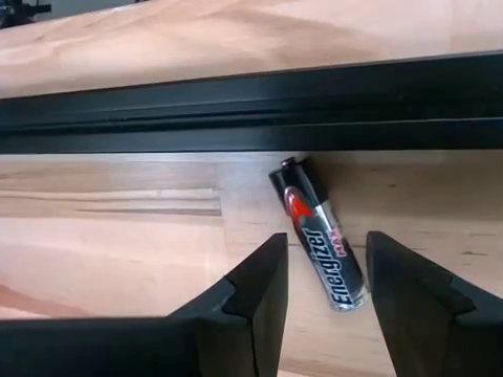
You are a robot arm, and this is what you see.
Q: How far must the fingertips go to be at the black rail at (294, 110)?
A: Something like 4.7 cm.
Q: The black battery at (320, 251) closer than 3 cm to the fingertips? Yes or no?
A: Yes
